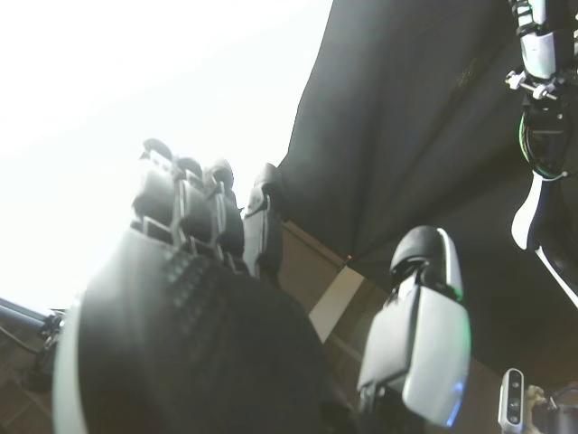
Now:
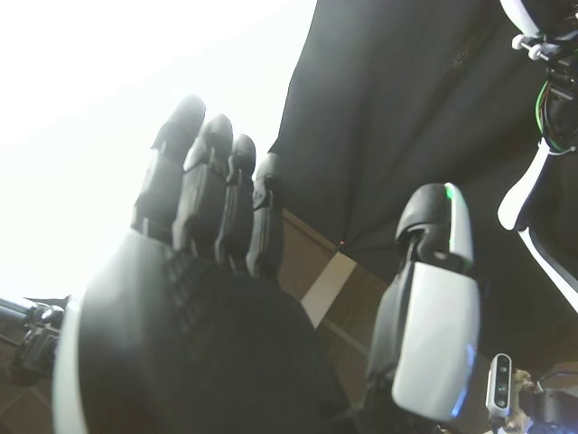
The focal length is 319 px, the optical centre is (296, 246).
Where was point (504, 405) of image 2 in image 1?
[517, 421]
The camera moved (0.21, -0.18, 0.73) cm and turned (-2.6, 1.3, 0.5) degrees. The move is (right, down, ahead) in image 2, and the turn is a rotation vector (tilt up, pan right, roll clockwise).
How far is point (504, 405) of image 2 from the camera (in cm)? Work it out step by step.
Match in image 1: (517, 421)
Lens distortion: too large to triangulate
Depth ≈ 39.3 cm
